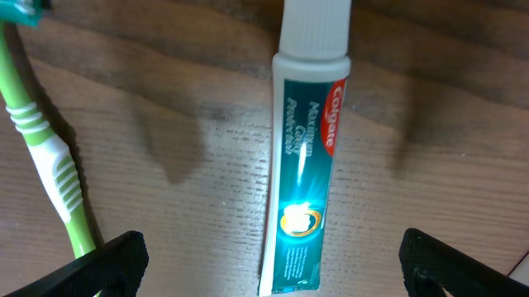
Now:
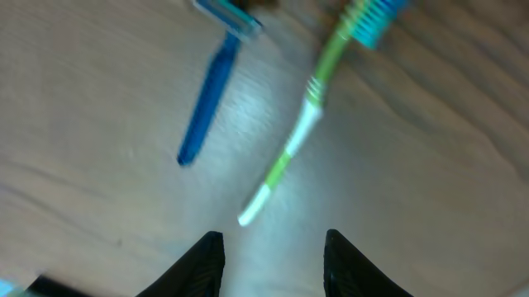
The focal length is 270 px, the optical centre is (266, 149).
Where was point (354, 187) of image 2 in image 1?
[204, 227]
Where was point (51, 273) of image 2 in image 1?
out of view
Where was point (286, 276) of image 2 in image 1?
out of view
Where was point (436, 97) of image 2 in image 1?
[215, 66]
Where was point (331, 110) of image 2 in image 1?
[93, 137]
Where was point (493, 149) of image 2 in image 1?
[352, 113]
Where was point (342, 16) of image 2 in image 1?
out of view
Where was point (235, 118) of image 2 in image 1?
out of view
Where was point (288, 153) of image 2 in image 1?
[71, 218]
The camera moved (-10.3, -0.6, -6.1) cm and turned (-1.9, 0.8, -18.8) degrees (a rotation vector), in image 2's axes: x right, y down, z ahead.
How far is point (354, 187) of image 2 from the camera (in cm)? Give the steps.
In image 1: (204, 227)
Lens distortion: small
With the camera's turn undone = (204, 227) rotated by (1.9, -0.8, 18.8) degrees = (180, 193)
Shift in x = 180 - 354 = -174 px
Pixels from centre = 180 - 266 = -86 px
Depth = (focal length × move right - pixels from centre × move ahead) / shift = (270 × (-10.3) - (-86) × (-6.1)) / (-174) = (-2781 - 524.6) / (-174) = -3305.6 / (-174) = 19.0 cm
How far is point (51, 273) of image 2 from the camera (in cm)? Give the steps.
In image 1: out of view, so can't triangulate
Estimated depth ≈ 33.2 cm
